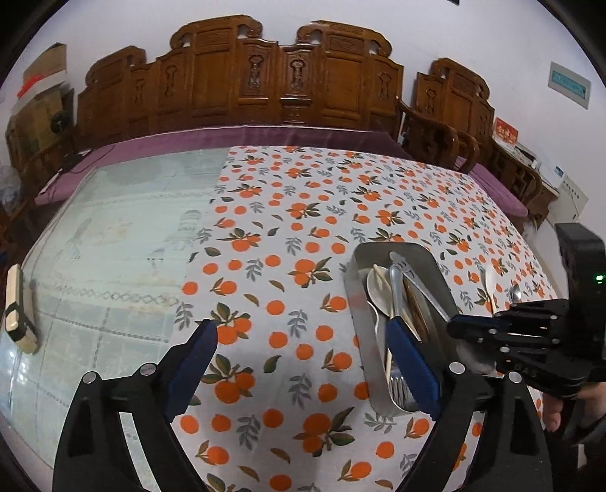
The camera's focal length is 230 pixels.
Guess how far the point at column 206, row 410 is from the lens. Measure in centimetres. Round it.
19
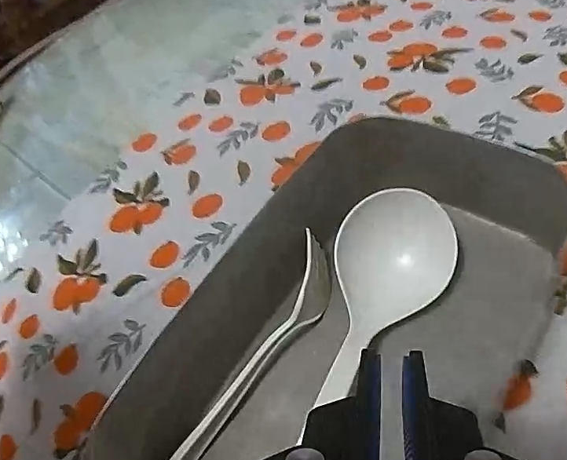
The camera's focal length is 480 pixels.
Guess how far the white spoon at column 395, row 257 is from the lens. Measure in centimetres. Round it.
21
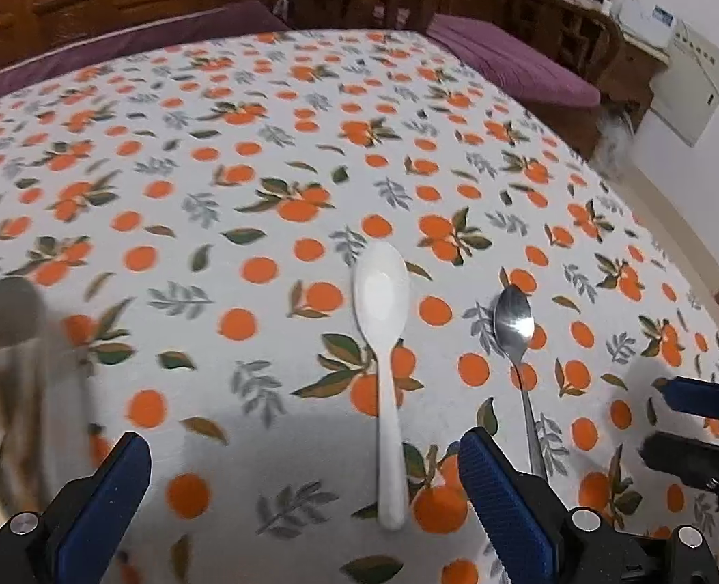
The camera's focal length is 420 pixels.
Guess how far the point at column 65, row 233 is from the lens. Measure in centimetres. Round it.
24
